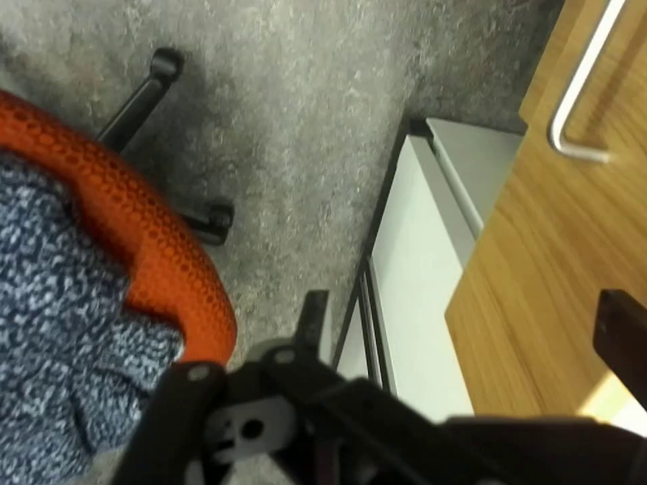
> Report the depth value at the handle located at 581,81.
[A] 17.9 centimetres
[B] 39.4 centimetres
[A]
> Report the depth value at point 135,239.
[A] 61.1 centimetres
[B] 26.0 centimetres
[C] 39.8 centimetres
[A]
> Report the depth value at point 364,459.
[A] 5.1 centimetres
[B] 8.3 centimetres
[B]
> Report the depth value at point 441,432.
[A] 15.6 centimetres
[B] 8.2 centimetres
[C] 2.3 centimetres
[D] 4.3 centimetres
[B]
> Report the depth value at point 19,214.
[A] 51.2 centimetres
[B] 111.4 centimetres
[A]
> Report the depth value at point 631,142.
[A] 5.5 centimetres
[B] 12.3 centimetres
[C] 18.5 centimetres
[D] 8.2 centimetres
[C]
